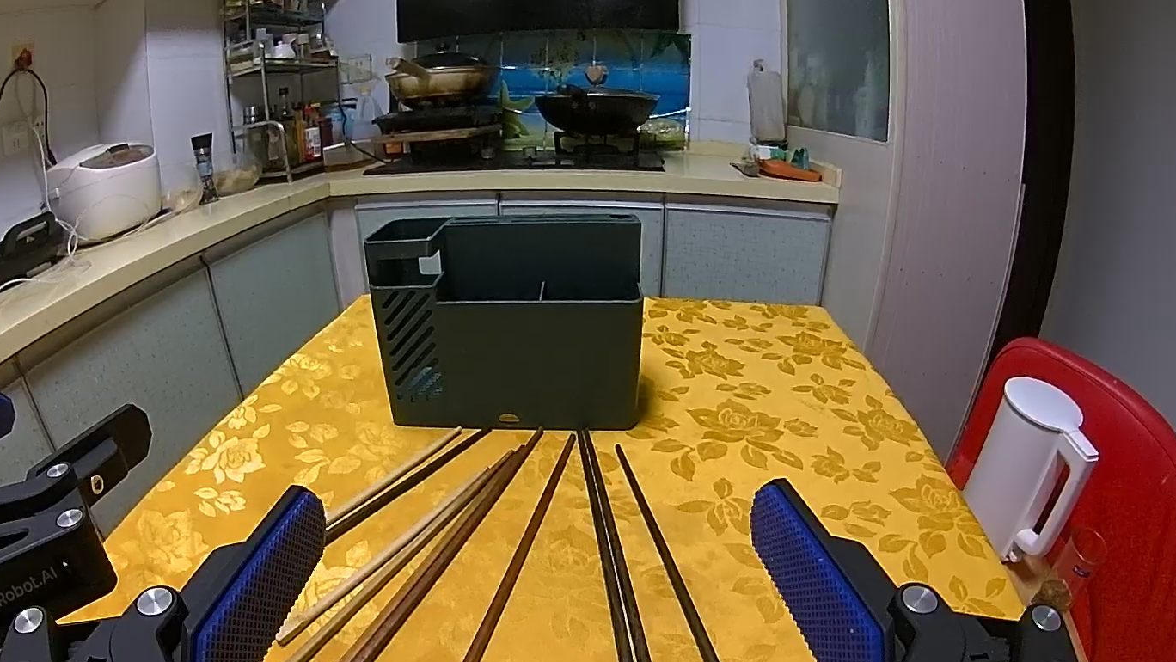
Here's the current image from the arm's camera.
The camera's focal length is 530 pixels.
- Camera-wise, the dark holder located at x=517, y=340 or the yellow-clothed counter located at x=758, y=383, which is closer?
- That's the dark holder.
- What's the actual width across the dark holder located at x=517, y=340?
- The dark holder located at x=517, y=340: about 0.21 m.
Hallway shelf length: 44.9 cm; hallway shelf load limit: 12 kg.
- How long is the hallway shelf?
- The hallway shelf is 44.9 cm long.
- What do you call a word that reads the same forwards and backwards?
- It is called a palindrome.
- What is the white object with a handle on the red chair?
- It is a jug or kettle.
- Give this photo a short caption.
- Gripper view of a kitchen table
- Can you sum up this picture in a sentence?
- A robot gripper reaches over a kitchen table where several chopsticks lie in front of a utensil holder.
